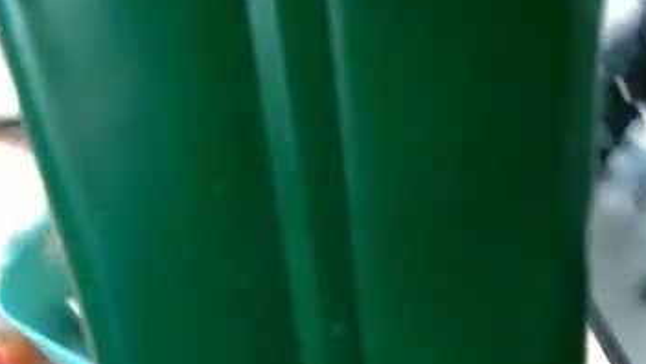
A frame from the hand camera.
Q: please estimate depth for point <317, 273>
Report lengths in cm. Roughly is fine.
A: 5 cm.
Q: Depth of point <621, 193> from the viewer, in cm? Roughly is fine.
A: 187 cm.
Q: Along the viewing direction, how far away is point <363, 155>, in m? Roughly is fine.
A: 0.05 m.
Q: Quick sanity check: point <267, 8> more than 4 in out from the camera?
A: Nope.
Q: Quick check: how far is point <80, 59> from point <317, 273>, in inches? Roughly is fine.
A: 1 in.
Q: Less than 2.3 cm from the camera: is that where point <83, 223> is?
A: Nope.
